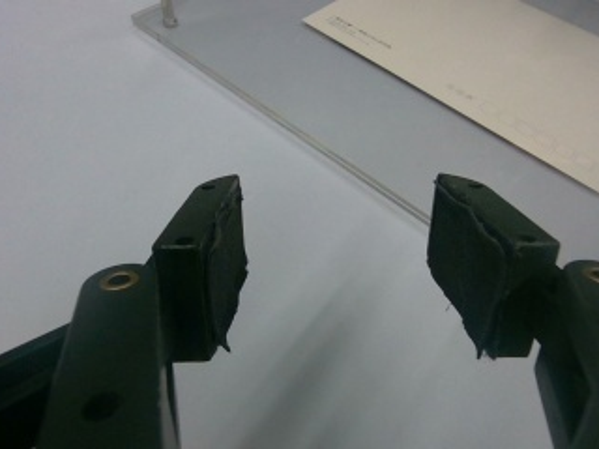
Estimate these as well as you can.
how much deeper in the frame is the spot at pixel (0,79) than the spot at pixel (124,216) 3.9cm.
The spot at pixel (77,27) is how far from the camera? 22.6cm.
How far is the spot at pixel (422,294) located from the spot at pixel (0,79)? 21.6cm.
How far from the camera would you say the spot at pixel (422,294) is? 14.7cm.
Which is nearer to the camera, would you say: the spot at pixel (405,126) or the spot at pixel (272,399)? The spot at pixel (272,399).
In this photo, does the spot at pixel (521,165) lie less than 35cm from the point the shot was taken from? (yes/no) Yes.
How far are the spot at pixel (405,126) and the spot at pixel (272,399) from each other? 13.9cm.
